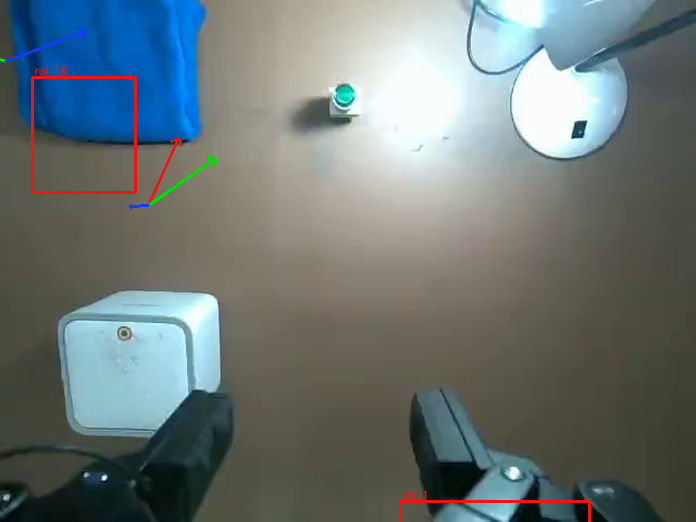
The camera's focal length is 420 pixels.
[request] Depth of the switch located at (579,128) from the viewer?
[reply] 0.514 m
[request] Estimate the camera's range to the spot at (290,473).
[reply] 0.626 m
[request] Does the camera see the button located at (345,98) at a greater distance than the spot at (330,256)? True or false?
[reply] False
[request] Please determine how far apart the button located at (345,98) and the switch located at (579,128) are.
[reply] 0.296 m
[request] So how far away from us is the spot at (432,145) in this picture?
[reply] 0.530 m
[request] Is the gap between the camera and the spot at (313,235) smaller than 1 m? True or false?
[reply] True
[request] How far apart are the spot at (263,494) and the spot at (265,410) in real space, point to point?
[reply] 0.141 m
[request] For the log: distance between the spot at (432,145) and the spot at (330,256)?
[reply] 0.193 m
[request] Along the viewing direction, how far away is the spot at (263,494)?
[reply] 0.633 m
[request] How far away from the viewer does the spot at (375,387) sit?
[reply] 0.598 m
